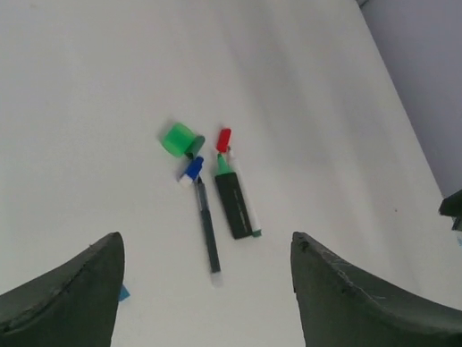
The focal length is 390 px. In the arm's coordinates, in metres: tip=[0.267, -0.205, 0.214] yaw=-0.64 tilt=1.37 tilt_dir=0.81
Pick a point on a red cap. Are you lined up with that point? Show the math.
Red cap: pixel (223, 143)
Spot straight below the gripper: (77, 314)
Error right in the picture: about 0.135 m
Error up in the picture: about 0.200 m
Picture right, in the arm's axes = (cos(yaw), sin(yaw)) = (cos(-0.64), sin(-0.64)) = (0.802, -0.597)
Picture up, in the arm's axes = (-sin(yaw), cos(yaw)) = (0.597, 0.802)
Move = error right * picture right + error up * picture up = 0.135 * (0.802, -0.597) + 0.200 * (0.597, 0.802) = (0.228, 0.080) m
Goal = tip + move = (0.267, -0.205) + (0.228, 0.080) = (0.495, -0.125) m
Distance to move = sqrt(0.228^2 + 0.080^2) = 0.242 m
Lined up (within 0.02 m)? 0.242 >= 0.02, so no
